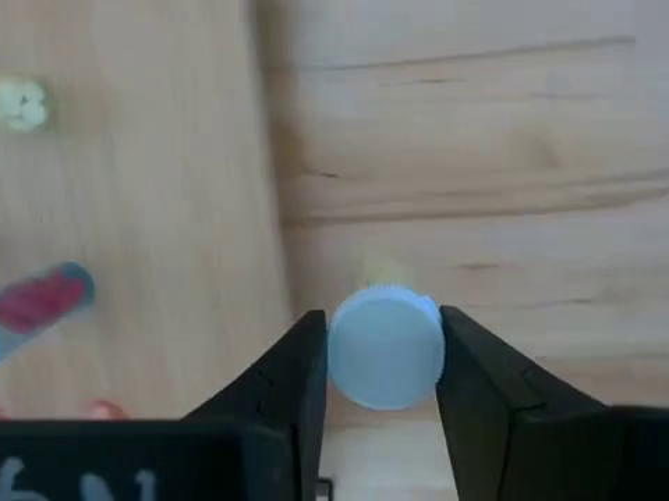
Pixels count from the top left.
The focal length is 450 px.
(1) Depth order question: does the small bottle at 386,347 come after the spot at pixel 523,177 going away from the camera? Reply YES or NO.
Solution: NO
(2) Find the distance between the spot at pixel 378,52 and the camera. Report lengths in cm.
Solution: 20.3 cm
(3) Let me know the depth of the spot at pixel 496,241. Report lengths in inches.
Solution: 8.6 in
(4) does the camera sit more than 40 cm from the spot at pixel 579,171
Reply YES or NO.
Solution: NO
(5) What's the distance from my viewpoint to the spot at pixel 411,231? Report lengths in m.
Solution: 0.222 m
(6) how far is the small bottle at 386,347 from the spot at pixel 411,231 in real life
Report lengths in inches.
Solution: 5.3 in
